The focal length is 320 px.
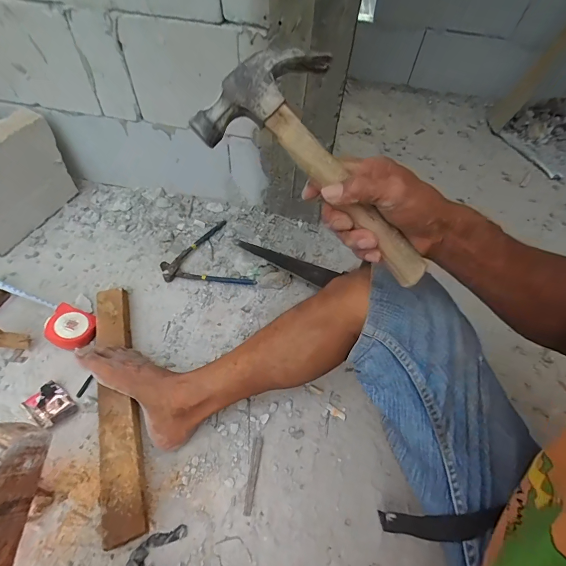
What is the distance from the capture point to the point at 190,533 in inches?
18.21

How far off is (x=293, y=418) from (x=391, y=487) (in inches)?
7.25

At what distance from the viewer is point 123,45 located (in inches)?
25.06

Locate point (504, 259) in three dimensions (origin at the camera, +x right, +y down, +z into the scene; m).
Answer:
(0.210, -0.022, 0.304)

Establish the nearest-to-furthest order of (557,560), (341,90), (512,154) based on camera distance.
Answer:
(557,560) → (341,90) → (512,154)

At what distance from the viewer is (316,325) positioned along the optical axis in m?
0.42

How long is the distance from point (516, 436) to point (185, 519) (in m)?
0.46

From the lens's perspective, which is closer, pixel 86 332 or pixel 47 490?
pixel 47 490

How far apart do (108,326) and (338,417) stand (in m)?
0.46

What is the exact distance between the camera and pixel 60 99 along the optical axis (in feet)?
2.49

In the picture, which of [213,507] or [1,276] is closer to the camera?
[213,507]

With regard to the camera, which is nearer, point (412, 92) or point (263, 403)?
point (263, 403)

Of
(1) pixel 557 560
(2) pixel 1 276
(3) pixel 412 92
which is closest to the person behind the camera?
(1) pixel 557 560

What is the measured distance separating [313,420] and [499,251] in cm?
41.1

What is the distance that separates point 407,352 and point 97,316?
1.867ft

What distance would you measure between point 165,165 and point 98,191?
23.5 centimetres

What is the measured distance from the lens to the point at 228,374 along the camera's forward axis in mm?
476

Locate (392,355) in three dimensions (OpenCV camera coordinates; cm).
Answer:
(13.1, 8.7, 38.2)

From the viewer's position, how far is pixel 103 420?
51.5 cm

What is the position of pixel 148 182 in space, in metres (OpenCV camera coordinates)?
(-0.377, -0.282, 0.894)

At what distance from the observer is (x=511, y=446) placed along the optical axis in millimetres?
364

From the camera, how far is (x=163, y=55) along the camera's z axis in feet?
2.09

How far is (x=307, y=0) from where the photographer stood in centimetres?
51.3
